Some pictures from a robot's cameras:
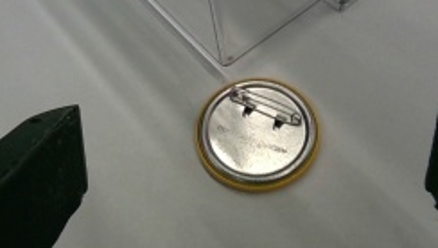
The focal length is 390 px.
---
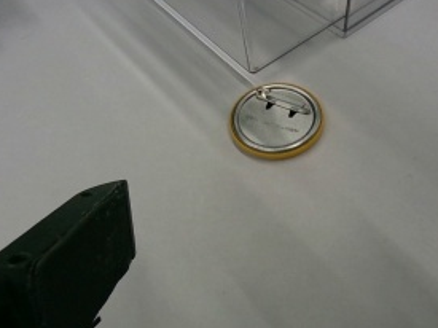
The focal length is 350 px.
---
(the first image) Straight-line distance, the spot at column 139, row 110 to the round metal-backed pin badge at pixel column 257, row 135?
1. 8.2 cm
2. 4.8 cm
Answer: 2
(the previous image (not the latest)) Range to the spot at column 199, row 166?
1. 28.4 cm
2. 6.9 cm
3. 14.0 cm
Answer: 3
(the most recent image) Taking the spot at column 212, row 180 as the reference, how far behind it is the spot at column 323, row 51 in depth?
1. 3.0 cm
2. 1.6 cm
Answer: 1
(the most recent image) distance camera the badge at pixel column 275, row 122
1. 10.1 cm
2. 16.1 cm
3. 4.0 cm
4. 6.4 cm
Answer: 2
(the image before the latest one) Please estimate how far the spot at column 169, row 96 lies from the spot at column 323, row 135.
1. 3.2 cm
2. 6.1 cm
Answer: 2
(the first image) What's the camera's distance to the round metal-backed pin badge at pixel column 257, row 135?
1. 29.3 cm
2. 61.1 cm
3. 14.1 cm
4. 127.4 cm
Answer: 3
